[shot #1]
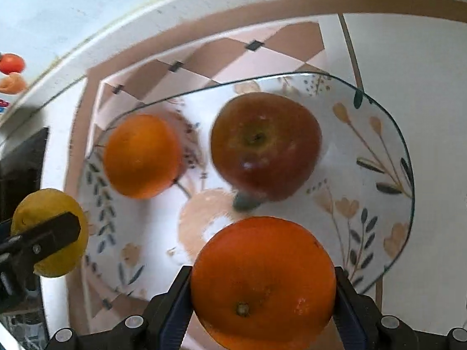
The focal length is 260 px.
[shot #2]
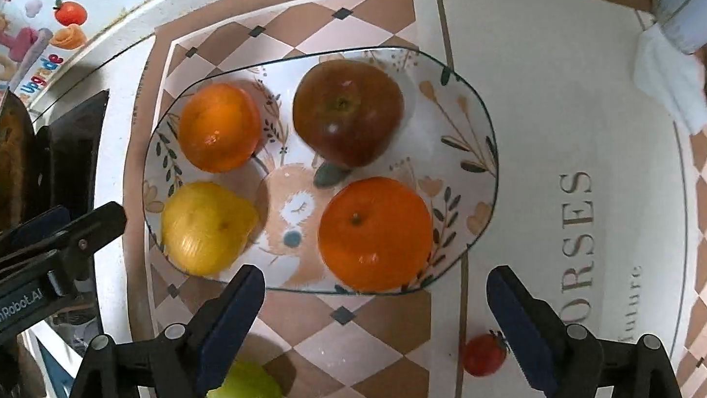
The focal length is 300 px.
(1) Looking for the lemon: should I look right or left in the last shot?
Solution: left
